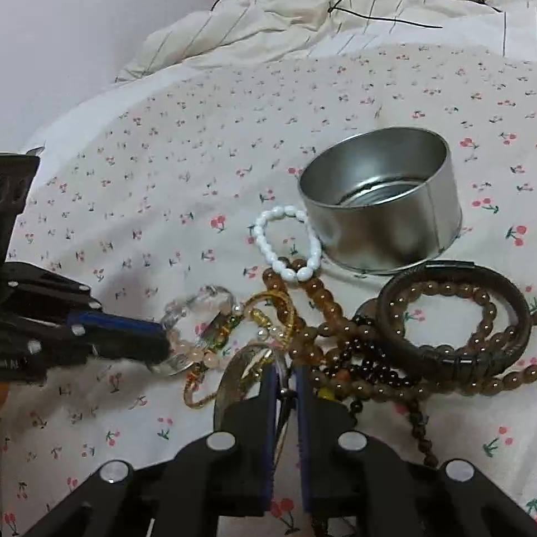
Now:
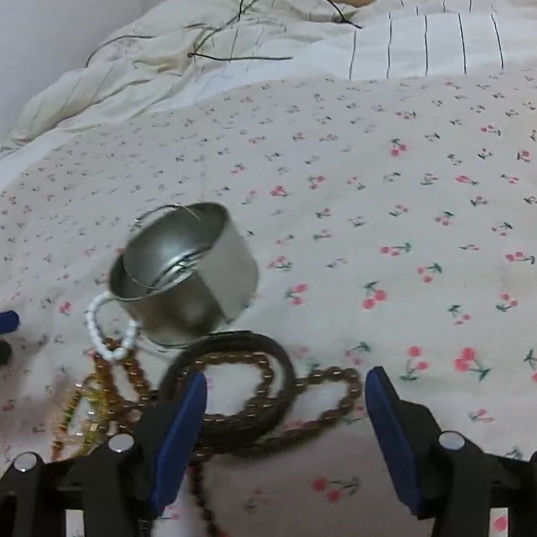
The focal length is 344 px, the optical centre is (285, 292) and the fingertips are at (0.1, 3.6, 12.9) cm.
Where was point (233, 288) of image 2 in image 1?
[447, 219]
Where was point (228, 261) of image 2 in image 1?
[446, 190]
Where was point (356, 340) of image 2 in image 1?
out of view
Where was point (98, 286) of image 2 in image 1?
[263, 203]
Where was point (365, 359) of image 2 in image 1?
out of view
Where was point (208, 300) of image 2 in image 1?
[425, 226]
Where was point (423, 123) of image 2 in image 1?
out of view
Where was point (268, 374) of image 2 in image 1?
[491, 310]
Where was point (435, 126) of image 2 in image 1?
out of view
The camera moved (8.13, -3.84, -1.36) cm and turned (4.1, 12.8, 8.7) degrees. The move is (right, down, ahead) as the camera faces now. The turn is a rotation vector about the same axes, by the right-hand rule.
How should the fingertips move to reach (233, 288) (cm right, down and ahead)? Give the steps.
Same point in image 1: (447, 219)
Lens distortion: too large to triangulate
Estimated depth ≈ 20.9 cm
Right of the camera = (x − centre x) × depth ÷ focal length = (233 − 285) × 20.9 ÷ 344 = -3.2 cm
Down from the camera = (y − centre y) × depth ÷ focal length = (288 − 292) × 20.9 ÷ 344 = -0.2 cm
Offset = (right, down, depth) − fingertips = (-3.2, -0.2, 20.9) − (0.1, 3.6, 12.9) = (-3.3, -3.8, 8.0) cm
Between the fingers? no
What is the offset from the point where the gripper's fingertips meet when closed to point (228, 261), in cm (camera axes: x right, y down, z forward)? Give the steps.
Same point in image 1: (446, 190)
Lens distortion: too large to triangulate
Estimated depth ≈ 20.1 cm
Right of the camera = (x − centre x) × depth ÷ focal length = (228 − 285) × 20.1 ÷ 344 = -3.3 cm
Down from the camera = (y − centre y) × depth ÷ focal length = (261 − 292) × 20.1 ÷ 344 = -1.8 cm
Offset = (right, down, depth) − fingertips = (-3.3, -1.8, 20.1) − (0.1, 3.6, 12.9) = (-3.4, -5.4, 7.2) cm
Between the fingers? no
